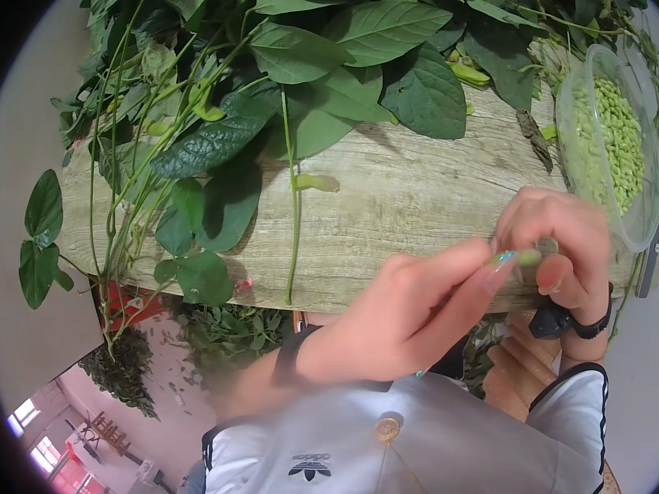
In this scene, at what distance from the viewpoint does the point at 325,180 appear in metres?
0.20

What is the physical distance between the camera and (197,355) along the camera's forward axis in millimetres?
1103

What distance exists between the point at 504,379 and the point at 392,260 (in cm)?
99.0

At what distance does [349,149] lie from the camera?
194 mm

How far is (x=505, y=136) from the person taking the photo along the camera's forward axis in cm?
17.6

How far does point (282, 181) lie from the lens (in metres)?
0.20

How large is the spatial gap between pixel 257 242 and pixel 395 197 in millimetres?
123

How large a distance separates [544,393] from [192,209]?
45.4 centimetres

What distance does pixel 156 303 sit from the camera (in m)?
0.95

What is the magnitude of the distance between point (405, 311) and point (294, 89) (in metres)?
0.18

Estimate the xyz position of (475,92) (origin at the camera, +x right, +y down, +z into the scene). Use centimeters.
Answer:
(13.0, -14.3, 17.2)

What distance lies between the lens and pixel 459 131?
0.587 feet

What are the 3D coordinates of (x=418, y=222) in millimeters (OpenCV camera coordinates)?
(73, -20, 199)

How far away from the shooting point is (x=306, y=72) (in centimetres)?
15.0

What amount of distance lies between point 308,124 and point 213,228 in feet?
0.39

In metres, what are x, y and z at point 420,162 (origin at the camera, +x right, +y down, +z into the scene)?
(0.074, -0.070, 0.191)

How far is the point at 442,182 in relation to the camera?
0.629ft

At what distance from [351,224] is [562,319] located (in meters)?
0.24
